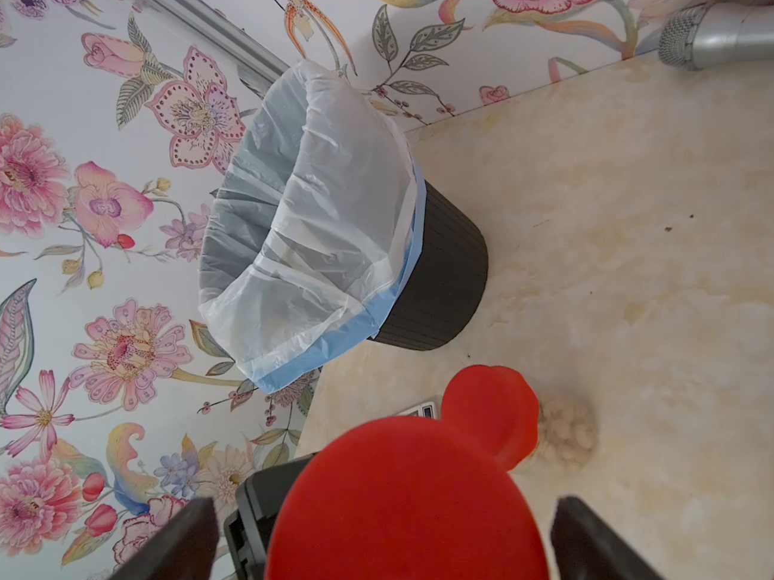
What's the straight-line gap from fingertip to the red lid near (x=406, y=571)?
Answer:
My estimate: 1.2 cm.
